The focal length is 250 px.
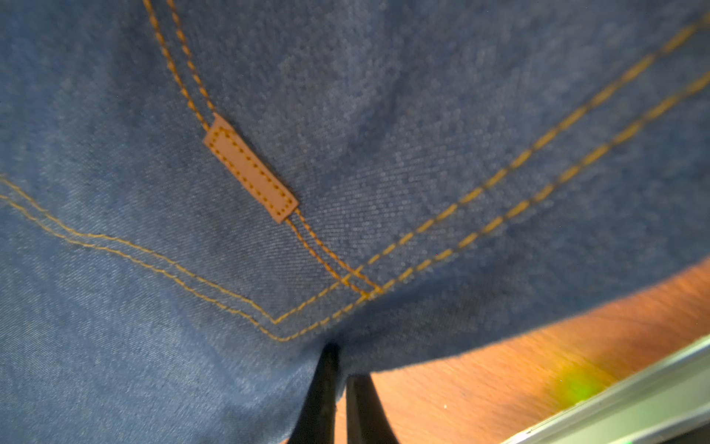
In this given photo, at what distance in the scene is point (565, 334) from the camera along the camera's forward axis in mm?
93

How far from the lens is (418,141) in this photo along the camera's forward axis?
0.192 ft

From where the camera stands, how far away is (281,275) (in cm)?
8.3

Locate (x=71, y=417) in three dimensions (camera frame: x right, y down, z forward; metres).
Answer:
(-0.156, 0.109, 0.144)

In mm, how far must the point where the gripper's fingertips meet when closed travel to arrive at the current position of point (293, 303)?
29

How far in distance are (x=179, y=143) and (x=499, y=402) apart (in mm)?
162

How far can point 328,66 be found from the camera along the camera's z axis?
2.22 inches

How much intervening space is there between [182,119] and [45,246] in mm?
82

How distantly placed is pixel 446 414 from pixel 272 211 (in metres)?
0.129

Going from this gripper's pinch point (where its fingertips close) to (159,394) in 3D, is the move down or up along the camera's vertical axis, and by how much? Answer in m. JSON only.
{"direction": "down", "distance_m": 0.033}

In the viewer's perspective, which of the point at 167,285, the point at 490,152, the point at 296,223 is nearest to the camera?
the point at 490,152

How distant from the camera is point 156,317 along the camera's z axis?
0.342 ft

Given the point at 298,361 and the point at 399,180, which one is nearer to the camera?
the point at 399,180

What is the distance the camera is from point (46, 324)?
0.378 feet

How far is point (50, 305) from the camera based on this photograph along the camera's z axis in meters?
0.110

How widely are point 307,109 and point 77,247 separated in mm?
104

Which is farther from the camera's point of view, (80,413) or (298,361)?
(80,413)

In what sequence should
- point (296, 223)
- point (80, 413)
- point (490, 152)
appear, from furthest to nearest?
point (80, 413)
point (296, 223)
point (490, 152)

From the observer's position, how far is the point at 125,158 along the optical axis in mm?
77

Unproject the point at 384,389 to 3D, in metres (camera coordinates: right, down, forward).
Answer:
(0.022, 0.080, 0.122)

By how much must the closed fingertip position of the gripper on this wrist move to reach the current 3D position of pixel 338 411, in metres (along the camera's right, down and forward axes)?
(0.000, 0.041, 0.031)

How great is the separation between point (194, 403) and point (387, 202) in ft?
0.444

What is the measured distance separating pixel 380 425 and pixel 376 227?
0.045m

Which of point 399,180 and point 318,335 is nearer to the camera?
point 399,180

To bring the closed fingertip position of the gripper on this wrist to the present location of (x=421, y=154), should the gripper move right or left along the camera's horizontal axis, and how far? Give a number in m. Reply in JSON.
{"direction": "right", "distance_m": 0.020}

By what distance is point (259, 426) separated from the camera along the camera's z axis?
0.391ft

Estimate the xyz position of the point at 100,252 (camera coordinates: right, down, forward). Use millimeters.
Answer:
(-91, 13, 95)
